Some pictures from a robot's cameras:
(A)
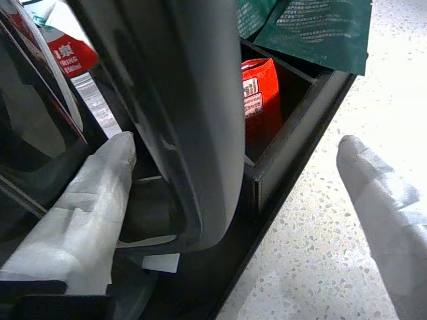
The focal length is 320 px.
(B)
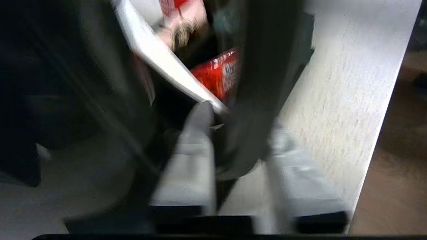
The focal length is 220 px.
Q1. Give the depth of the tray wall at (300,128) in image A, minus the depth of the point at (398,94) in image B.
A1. -904 mm

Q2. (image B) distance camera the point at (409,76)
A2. roughly 1082 mm

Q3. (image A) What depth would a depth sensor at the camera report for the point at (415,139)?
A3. roughly 238 mm

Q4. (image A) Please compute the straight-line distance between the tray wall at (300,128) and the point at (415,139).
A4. roughly 115 mm

